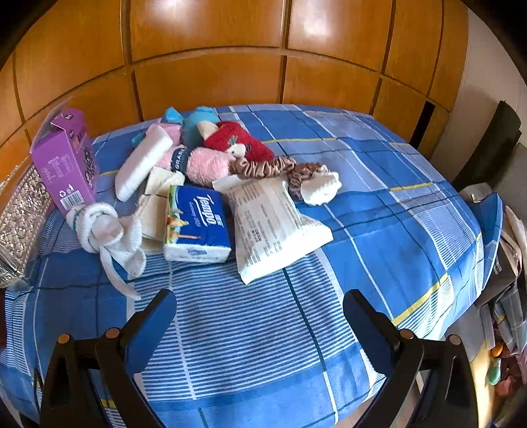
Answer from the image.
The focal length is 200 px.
If the red knit toy and the blue Tempo tissue pack were lined up directly in front of the lens without changing how far each is from it, which would stay fully visible, the red knit toy or the blue Tempo tissue pack? the blue Tempo tissue pack
Using top-left origin pixel coordinates, which of the teal plush or the blue Tempo tissue pack has the maximum vertical coordinate? the blue Tempo tissue pack
A scan reads the image's pixels row by row starting from the bottom. Which does it reach first, the red knit toy or the cream wipes packet seen at 277,227? the cream wipes packet
Which way would you flick the cream wipes packet seen at 277,227, left or right from the camera's view, to widen its gap to the blue Tempo tissue pack? right
